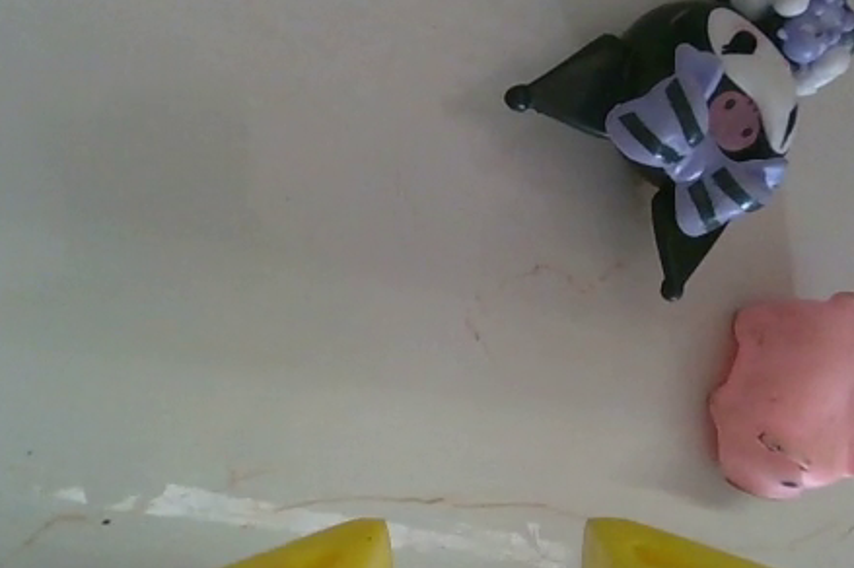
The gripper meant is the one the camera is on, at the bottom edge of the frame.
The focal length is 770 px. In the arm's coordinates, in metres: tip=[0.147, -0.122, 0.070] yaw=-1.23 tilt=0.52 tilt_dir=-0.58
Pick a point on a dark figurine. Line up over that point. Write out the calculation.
Dark figurine: at (691, 92)
Where the gripper would land: (360, 419)
Gap right in the image ≈ 0.046 m
Gap up in the image ≈ 0.059 m
Image right, in the arm's axes = (cos(yaw), sin(yaw)) = (cos(-1.23), sin(-1.23)) = (0.334, -0.942)
Image up, in the arm's axes = (-sin(yaw), cos(yaw)) = (0.942, 0.334)
Move = gap right × image right + gap up × image up = 0.046 × (0.334, -0.942) + 0.059 × (0.942, 0.334) = (0.071, -0.024) m
Goal = tip + move = (0.147, -0.122) + (0.071, -0.024) = (0.218, -0.146) m
Distance to move = √(0.071² + (-0.024)²) = 0.075 m
Lined up to begin with (within 0.02 m)? 0.075 ≥ 0.02, so no
